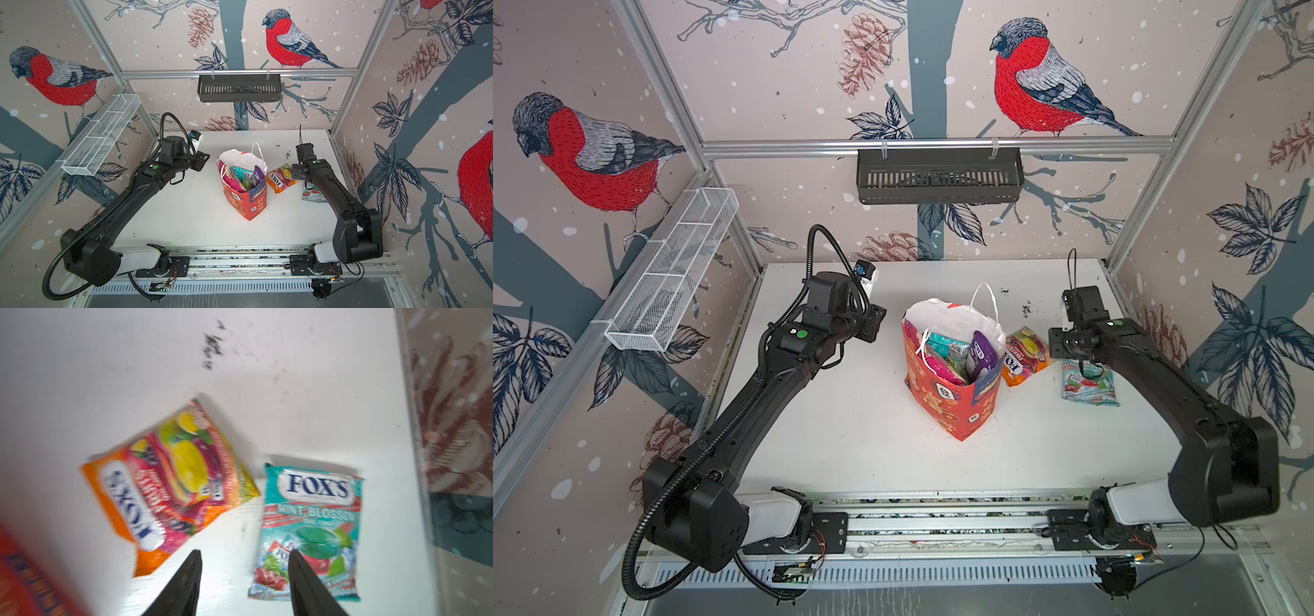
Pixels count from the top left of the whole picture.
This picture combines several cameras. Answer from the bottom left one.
For this image, determine the depth of the teal mint pack @ (309, 526). Answer: 197 mm.
Is the gripper currently to the right of the teal mint pack @ (309, 526), so that it must move left? Answer: No.
